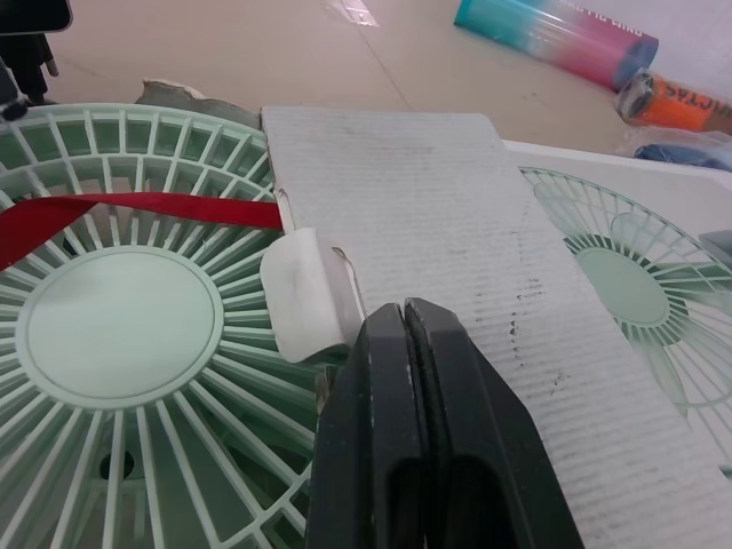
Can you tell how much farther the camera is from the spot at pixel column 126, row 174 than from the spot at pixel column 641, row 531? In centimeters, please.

approx. 4.0 cm

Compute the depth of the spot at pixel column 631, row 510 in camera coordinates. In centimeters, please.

approx. 8.9 cm

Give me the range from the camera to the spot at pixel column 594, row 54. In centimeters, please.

approx. 49.9 cm

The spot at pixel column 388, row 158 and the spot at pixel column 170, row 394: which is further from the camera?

the spot at pixel column 388, row 158

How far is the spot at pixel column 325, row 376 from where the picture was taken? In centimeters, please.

approx. 9.3 cm

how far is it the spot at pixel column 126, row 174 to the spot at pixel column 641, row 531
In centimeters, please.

approx. 15.1 cm

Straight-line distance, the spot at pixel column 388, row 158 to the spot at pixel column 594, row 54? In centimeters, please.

approx. 49.3 cm

